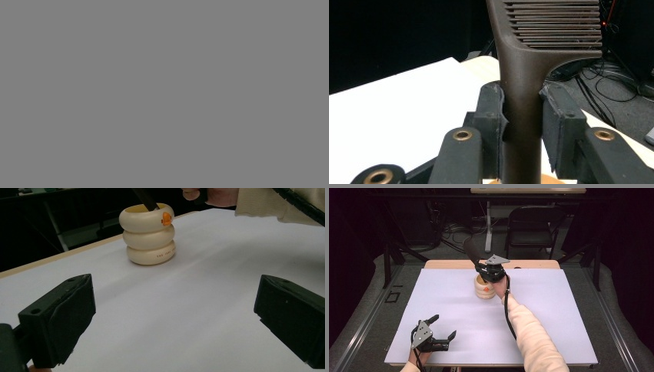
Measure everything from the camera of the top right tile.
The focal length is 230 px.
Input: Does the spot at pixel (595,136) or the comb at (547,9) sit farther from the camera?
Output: Probably the comb at (547,9).
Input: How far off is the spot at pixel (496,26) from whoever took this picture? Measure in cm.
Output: The depth is 9.2 centimeters.
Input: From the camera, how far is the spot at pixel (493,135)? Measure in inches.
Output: Roughly 2.9 inches from the viewpoint.
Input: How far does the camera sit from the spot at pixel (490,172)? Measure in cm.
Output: About 7.7 centimeters from the camera.
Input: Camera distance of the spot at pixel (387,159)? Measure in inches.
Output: Roughly 10.9 inches.
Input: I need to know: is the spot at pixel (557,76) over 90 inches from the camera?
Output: no
